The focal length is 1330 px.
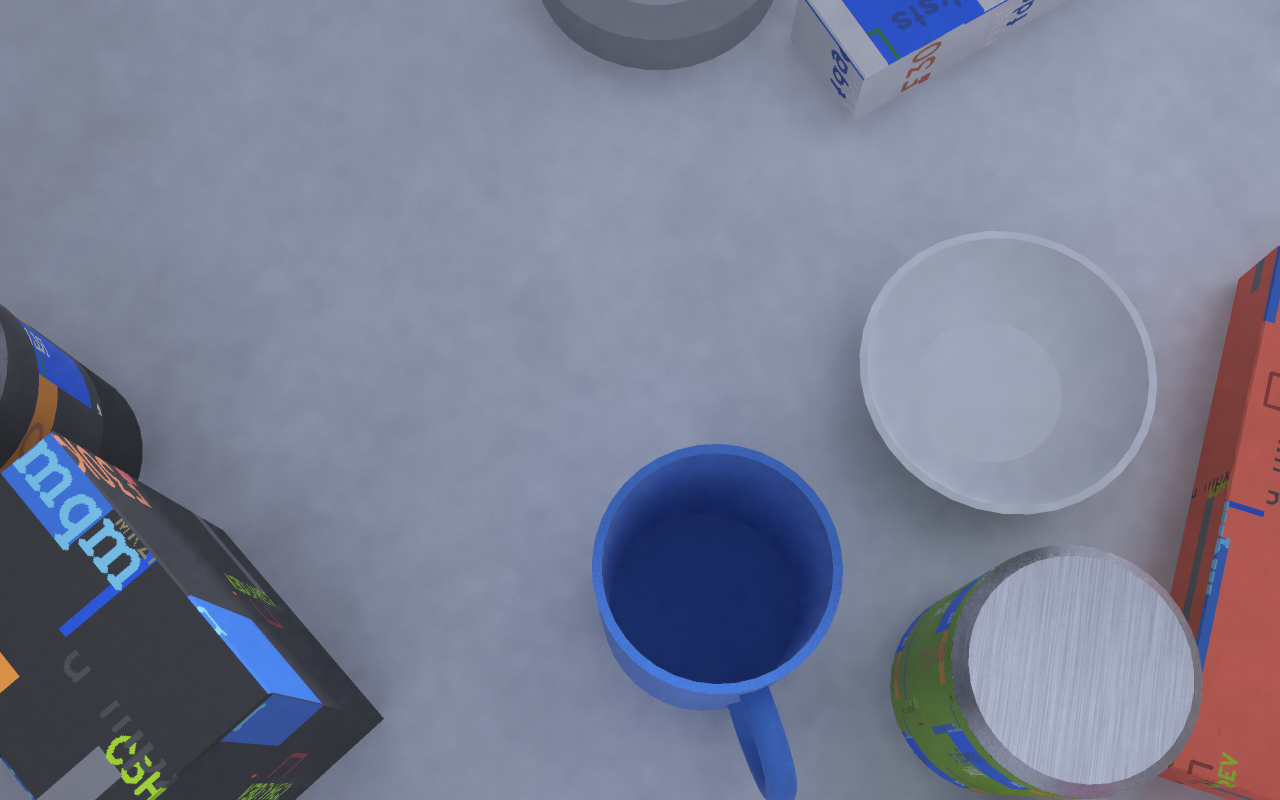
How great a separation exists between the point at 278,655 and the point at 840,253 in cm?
27.6

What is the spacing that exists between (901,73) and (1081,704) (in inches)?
10.65

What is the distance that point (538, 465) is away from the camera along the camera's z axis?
51.9cm

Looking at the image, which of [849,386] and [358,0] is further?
[358,0]

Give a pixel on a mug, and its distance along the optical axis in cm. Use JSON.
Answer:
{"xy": [719, 589], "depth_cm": 50.2}

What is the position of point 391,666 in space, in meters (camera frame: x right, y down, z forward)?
(-0.093, 0.100, 0.498)

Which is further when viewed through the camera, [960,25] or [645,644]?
[960,25]

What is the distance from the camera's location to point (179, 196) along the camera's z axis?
55.1cm

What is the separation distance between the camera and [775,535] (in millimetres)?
489

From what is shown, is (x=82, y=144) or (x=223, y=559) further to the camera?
(x=82, y=144)

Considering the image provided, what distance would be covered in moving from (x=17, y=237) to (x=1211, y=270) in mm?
489

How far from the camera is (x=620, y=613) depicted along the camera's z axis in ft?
1.638

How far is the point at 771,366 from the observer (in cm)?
53.0

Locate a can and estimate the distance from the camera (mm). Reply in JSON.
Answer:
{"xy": [1050, 678], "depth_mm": 389}

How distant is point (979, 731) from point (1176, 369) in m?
0.213

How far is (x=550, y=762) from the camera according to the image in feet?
1.603

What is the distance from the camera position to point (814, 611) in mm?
439

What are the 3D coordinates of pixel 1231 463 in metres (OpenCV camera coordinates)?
(0.215, 0.023, 0.483)

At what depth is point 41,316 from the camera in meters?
0.536
